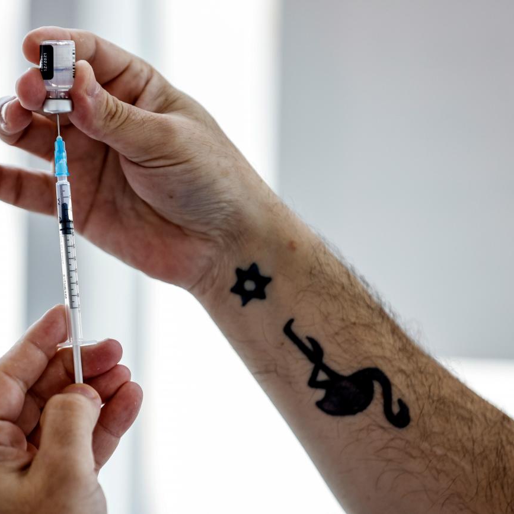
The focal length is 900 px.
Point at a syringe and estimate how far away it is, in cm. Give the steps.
Pixel: (68, 254)
Edges: (56, 117), (79, 383)
Size in the image = √((79 - 56)² + (383 - 117)²) = 267 px
True size ≈ 12.7 cm
Distance = focal length · true size / size in the image = 900 · 12.7 / 267 = 42.8 cm
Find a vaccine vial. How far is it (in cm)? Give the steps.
Pixel: (57, 74)
Edges: (57, 39), (58, 113)
Size in the image = √((58 - 57)² + (113 - 39)²) = 74 px
True size ≈ 3.5 cm
Distance = focal length · true size / size in the image = 900 · 3.5 / 74 = 42.6 cm
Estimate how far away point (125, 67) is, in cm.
47.9
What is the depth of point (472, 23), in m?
0.635
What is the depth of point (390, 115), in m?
0.649
